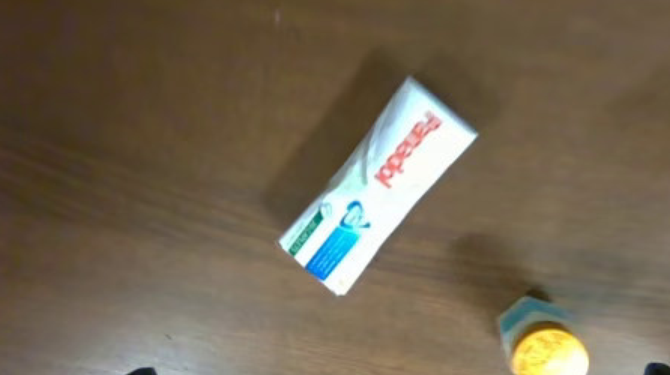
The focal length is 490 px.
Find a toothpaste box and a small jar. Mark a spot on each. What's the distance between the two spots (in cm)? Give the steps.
Toothpaste box: pixel (419, 137), depth ≈ 27.0 cm
Small jar: pixel (546, 353), depth ≈ 26.4 cm
Difference in the image plane ≈ 13.6 cm
Depth difference = 27.0 - 26.4 = 0.6 cm
Straight-line distance = sqrt(difference in the image plane^2 + depth difference^2) = sqrt(13.6^2 + 0.6^2) = 13.6 cm
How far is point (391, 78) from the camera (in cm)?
30.0
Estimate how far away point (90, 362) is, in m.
0.336
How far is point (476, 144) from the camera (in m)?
0.305
